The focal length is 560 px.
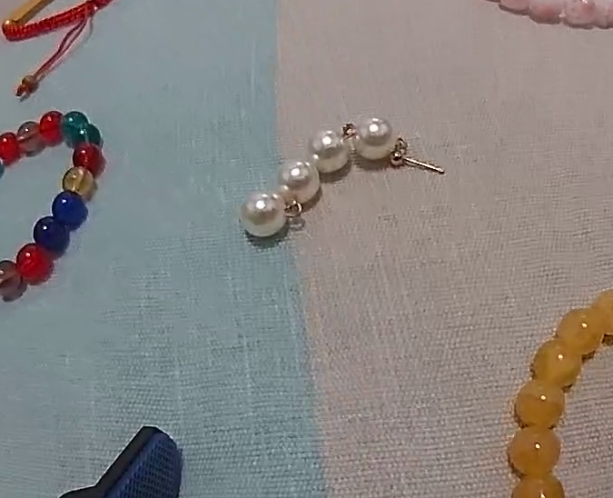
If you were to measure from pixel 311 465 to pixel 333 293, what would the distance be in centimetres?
3.9

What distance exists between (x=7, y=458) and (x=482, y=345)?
0.114m

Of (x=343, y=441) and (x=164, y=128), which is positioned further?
(x=164, y=128)

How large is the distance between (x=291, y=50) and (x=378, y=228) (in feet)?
0.271

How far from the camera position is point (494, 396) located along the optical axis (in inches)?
4.09

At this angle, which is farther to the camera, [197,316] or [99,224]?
[99,224]

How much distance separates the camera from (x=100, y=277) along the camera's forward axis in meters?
0.140

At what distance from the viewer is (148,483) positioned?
9.6cm

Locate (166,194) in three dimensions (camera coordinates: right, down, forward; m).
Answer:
(-0.039, -0.015, 0.152)

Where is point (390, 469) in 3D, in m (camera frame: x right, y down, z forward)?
(0.015, 0.042, 0.100)

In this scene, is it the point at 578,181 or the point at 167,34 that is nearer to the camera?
the point at 578,181

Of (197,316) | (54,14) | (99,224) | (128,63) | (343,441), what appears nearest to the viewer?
(343,441)

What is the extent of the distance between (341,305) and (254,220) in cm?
3.1

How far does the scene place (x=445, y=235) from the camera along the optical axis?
0.128 meters

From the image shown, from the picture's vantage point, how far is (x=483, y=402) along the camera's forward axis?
104 millimetres

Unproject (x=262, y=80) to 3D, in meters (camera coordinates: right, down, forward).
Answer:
(-0.015, -0.054, 0.174)

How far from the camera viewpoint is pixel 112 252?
0.472 ft

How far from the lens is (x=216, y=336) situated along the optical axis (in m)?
0.124

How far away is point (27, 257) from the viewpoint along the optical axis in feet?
0.468

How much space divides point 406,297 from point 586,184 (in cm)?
5.8

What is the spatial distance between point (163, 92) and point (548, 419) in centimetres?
15.2

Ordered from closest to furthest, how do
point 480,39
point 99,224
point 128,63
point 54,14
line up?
1. point 99,224
2. point 480,39
3. point 128,63
4. point 54,14

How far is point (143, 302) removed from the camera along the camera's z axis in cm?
13.3
